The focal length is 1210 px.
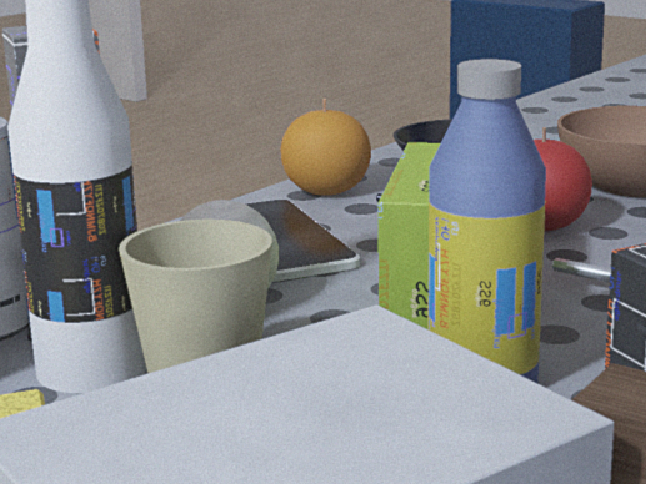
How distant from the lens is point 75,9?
58.6 cm

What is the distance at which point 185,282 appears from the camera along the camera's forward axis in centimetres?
56.8

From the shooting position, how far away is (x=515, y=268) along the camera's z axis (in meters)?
0.585

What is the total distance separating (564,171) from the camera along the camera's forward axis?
2.695ft

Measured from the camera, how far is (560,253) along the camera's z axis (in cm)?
81.3

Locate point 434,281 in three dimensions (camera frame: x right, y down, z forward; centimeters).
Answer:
(5.6, 2.0, 60.4)

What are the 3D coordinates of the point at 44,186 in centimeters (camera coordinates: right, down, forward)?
(-13.7, -2.7, 59.7)

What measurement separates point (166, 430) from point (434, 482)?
0.363ft

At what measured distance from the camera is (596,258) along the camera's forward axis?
802 millimetres

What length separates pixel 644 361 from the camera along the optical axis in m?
0.592

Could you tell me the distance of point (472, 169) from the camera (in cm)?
57.1

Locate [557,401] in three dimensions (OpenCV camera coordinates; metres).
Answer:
(0.096, 0.065, 0.493)

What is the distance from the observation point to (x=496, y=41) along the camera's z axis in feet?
8.124
